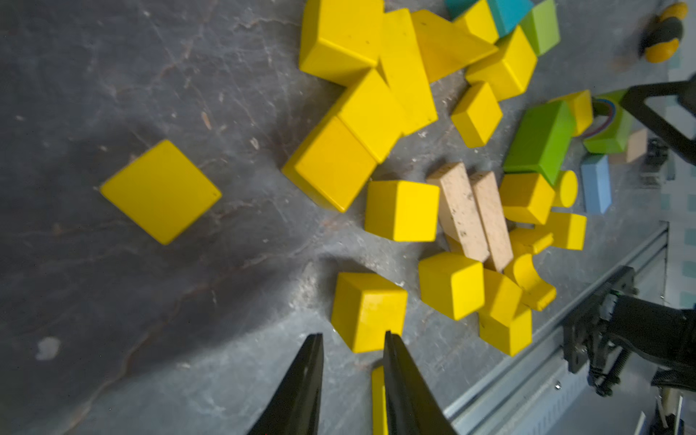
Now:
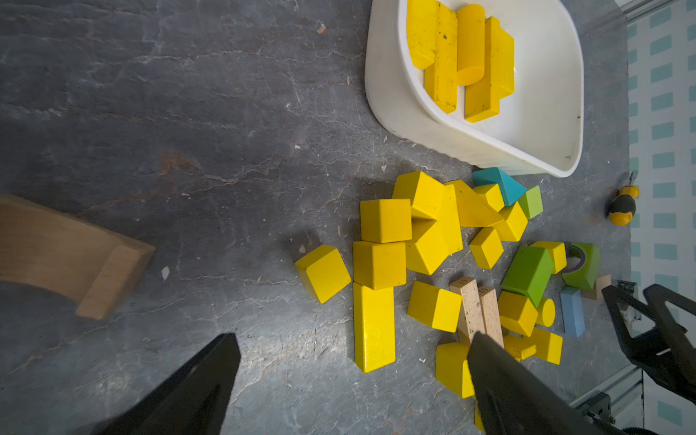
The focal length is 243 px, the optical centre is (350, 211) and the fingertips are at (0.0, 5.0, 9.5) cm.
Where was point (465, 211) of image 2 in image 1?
[433, 53]
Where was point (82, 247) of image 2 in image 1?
out of view
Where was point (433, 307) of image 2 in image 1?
[393, 211]
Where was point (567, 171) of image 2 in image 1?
out of view
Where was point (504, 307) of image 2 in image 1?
[508, 194]
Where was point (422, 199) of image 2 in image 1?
[336, 26]
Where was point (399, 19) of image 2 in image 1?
out of view
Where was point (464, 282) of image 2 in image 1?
[446, 169]
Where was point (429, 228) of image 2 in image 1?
[361, 83]
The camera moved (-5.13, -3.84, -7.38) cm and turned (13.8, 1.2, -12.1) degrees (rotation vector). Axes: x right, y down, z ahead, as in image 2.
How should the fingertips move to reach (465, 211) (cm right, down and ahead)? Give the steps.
In image 1: (433, 53)
Lens distortion: small, but non-square pixels can throw off triangulation
Depth by eye ≈ 23.2 cm
Right of the camera = (x - centre x) × depth / focal length = (465 - 350) × 23.2 / 243 = 11.0 cm
Down from the camera = (y - centre y) × depth / focal length = (211 - 211) × 23.2 / 243 = 0.0 cm
Offset = (right, down, depth) - fingertips = (11.0, 0.0, 23.2) - (0.0, 5.0, 9.5) = (11.0, -5.0, 13.7) cm
Between the fingers? no
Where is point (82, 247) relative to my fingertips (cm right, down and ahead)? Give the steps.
In image 1: out of view, so can't triangulate
Depth by eye ≈ 11.2 cm
Right of the camera ≈ -12.4 cm
Down from the camera ≈ 1.5 cm
Offset = (right, down, depth) - fingertips = (-12.4, 1.5, 11.2) - (0.0, 5.0, 9.5) = (-12.4, -3.5, 1.7) cm
Between the fingers? no
